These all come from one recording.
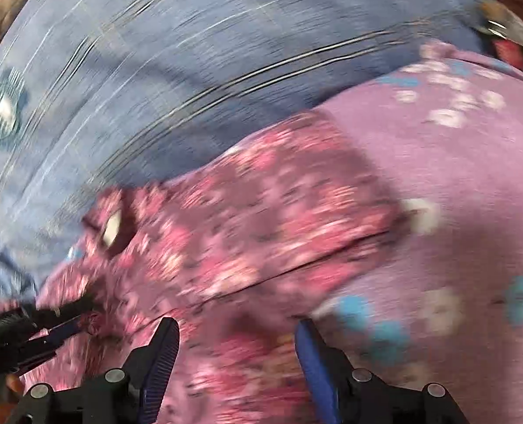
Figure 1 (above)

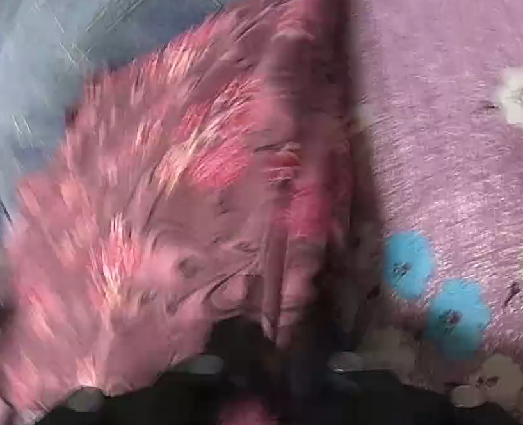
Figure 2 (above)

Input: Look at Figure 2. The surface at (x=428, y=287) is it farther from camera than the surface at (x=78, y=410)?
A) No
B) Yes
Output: B
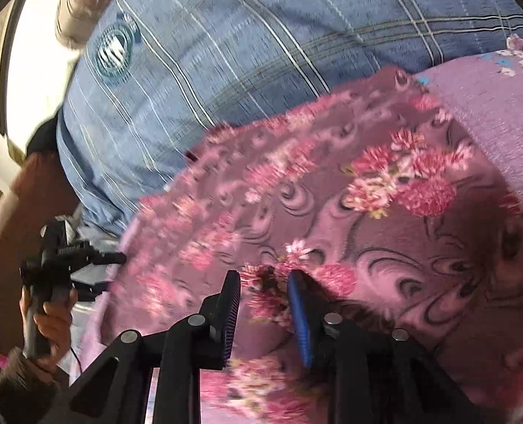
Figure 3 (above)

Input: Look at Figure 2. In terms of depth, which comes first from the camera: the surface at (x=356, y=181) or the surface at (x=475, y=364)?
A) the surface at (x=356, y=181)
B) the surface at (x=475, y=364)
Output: B
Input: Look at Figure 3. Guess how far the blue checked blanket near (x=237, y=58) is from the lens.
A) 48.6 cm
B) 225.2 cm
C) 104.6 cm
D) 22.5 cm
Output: D
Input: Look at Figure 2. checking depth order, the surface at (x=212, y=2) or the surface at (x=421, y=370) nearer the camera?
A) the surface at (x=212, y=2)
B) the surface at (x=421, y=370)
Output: B
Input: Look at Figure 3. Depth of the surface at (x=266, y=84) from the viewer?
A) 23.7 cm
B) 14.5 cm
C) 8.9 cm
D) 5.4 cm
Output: A
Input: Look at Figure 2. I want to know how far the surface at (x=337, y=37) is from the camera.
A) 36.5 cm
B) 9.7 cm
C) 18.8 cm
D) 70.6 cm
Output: C
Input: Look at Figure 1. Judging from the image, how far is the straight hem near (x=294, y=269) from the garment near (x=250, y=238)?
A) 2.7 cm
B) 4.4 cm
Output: B
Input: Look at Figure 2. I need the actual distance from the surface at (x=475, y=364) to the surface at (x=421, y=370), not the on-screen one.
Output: 1.8 cm
